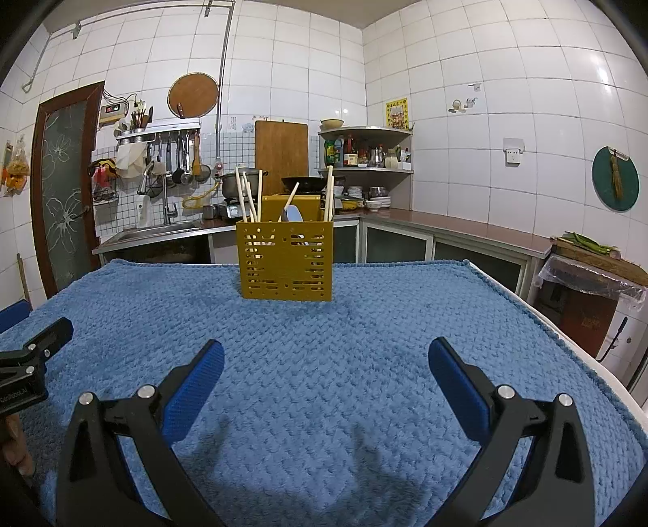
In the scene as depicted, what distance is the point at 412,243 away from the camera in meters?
1.233

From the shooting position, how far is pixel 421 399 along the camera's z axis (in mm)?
198

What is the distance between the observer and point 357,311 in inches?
14.53

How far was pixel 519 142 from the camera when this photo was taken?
39.35 inches

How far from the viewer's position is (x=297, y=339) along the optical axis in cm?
29.7

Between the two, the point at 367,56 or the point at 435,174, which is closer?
the point at 435,174

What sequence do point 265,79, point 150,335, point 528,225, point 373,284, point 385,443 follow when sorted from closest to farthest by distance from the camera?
1. point 385,443
2. point 150,335
3. point 373,284
4. point 528,225
5. point 265,79

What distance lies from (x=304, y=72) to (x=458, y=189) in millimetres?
1530

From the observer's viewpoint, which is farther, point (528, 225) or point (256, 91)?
point (256, 91)

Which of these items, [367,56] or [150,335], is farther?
[367,56]

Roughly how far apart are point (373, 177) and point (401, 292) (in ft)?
5.894

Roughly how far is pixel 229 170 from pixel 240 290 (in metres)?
1.424

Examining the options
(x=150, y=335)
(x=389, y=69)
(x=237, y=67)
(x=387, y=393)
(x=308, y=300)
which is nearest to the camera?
(x=387, y=393)

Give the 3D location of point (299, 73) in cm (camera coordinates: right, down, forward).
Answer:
(-20.3, -157.9, 159.0)

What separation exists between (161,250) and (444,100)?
6.637ft

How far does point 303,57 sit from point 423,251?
6.084ft

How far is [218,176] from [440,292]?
1.257 meters

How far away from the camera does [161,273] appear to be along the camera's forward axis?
1.645ft

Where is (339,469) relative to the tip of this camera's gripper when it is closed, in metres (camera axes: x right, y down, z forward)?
(0.010, 0.110, 0.007)

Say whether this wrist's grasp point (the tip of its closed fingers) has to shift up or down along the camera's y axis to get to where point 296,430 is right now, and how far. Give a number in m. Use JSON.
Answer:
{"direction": "down", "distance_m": 0.098}

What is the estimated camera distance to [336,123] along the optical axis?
5.666 ft

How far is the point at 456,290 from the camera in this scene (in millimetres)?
435

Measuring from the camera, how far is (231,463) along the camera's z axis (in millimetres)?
134

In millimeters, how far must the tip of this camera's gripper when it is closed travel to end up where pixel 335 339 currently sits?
177

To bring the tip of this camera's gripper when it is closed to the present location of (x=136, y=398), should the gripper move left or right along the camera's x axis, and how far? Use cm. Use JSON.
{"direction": "left", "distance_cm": 6.1}

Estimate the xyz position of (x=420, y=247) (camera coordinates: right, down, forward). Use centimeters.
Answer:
(48.1, -9.4, 119.3)

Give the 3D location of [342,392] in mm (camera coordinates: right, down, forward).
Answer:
(17, 119, 215)
